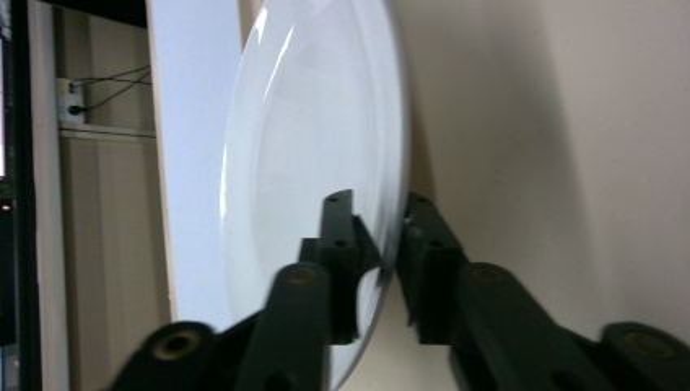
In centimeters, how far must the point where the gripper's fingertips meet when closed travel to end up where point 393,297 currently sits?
7.9

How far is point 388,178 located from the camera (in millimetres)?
96

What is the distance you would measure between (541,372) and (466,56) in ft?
0.435

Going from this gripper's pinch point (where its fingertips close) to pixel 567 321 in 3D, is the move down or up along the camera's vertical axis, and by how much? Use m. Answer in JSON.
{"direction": "down", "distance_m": 0.036}

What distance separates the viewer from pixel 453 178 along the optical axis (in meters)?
0.153

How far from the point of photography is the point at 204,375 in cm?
5.1

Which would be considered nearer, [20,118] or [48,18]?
[20,118]

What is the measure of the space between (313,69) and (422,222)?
0.438 ft

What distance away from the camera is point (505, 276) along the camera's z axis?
0.228 ft

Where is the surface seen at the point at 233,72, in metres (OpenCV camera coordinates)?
(-0.097, -0.108, 0.308)

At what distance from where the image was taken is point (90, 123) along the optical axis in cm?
136.4

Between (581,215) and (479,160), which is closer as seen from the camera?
(581,215)

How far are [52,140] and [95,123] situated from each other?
6.78 inches

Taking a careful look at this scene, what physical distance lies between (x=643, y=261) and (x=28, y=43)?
1408mm

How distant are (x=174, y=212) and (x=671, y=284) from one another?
43.1 cm

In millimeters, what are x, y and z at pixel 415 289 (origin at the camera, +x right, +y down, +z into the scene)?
(15, 20, 77)

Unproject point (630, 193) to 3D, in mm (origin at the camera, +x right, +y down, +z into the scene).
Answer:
(89, -1, 109)

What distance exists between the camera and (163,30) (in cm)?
44.1

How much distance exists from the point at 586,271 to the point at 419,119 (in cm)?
9.1

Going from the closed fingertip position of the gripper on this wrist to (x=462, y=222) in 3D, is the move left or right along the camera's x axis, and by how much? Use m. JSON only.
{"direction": "right", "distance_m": 0.040}

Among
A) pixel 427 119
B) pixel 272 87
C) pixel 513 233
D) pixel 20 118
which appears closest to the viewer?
pixel 513 233

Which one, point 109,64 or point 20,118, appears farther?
point 109,64

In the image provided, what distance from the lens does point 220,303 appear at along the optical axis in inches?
12.85

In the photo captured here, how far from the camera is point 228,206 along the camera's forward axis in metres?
0.263

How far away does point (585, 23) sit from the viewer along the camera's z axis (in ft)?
0.385

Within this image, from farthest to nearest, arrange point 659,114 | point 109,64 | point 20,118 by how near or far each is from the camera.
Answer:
point 109,64, point 20,118, point 659,114

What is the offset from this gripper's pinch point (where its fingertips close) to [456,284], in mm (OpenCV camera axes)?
(13, 11, -41)
